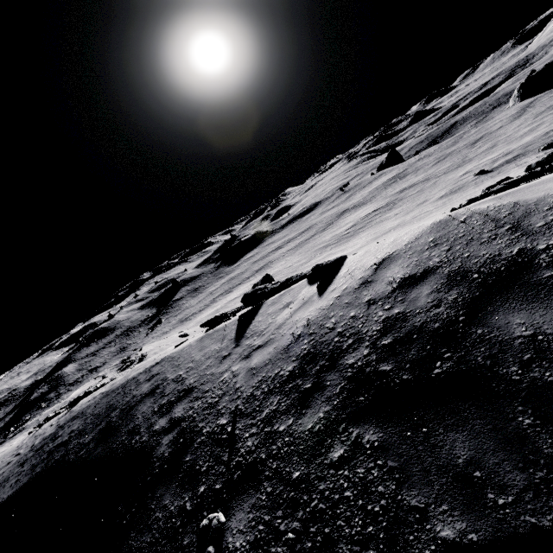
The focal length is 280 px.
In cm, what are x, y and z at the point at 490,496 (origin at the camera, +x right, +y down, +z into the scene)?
(156, 161, 202)

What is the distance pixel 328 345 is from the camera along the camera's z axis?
4551mm

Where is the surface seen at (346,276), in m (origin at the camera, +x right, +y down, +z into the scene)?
(1.59, -0.01, 6.30)

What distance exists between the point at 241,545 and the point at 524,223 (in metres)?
5.23

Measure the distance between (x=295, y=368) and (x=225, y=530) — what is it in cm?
222

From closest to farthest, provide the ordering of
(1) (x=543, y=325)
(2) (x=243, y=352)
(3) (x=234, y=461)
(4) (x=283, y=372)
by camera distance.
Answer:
1. (1) (x=543, y=325)
2. (3) (x=234, y=461)
3. (4) (x=283, y=372)
4. (2) (x=243, y=352)

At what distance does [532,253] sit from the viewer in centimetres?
330

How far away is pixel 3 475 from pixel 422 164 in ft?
287

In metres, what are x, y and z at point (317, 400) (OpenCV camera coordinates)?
(0.56, 1.70, 3.79)

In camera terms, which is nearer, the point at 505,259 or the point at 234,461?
the point at 505,259

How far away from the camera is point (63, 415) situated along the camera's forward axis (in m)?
16.3

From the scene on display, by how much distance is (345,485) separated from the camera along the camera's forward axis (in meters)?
2.73

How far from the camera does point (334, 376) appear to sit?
12.8 feet

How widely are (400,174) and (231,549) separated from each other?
3530 inches

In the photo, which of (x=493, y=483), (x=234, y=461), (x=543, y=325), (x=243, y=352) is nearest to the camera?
(x=493, y=483)

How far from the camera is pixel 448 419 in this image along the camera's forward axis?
257cm

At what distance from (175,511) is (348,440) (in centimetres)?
300

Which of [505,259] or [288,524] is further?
[505,259]

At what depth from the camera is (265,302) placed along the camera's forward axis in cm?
926

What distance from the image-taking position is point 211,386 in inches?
266

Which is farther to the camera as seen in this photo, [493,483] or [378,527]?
[378,527]

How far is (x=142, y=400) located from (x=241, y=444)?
19.5 ft

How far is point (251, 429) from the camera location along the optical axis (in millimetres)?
4305
